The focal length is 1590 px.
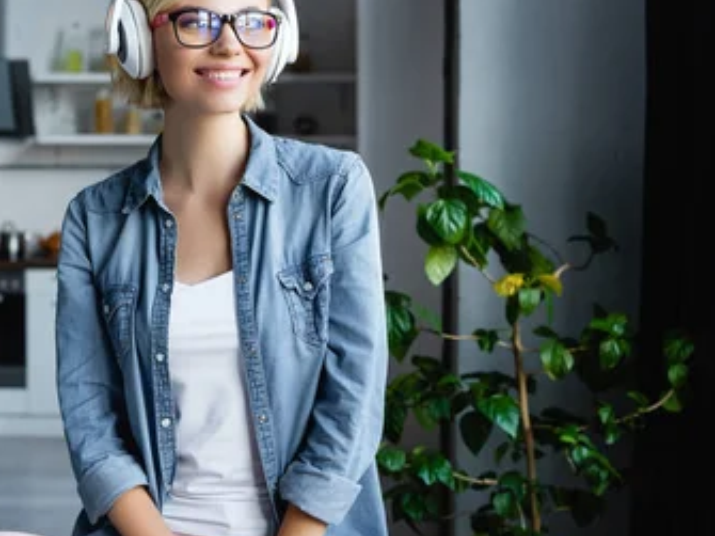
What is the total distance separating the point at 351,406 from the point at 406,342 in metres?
1.28

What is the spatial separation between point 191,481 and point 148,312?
0.23m

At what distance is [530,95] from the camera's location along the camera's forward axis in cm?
370

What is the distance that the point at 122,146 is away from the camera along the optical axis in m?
8.08

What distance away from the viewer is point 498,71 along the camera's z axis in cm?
370

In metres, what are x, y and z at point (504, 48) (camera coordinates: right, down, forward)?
(0.34, -0.51, 3.70)

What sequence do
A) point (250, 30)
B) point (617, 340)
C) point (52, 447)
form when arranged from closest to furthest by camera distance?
point (250, 30) → point (617, 340) → point (52, 447)

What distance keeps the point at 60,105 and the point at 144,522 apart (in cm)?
634

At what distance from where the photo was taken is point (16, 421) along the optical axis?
24.7 feet

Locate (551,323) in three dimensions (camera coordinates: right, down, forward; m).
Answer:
(0.44, 0.13, 3.65)

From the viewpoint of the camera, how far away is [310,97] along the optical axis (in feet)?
26.2

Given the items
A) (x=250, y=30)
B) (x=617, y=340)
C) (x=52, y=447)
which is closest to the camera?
(x=250, y=30)

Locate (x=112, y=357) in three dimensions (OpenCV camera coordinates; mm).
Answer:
(-334, 122, 2159)

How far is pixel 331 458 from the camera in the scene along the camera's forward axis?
2.06 metres

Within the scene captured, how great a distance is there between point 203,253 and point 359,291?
0.22 meters

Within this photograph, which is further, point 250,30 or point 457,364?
point 457,364

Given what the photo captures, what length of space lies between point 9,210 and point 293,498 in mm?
6344

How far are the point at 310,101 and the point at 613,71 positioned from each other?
4.41 meters

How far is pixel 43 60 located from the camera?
26.7ft

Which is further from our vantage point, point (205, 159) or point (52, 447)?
point (52, 447)

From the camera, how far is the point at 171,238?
2141mm

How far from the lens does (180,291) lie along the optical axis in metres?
2.11
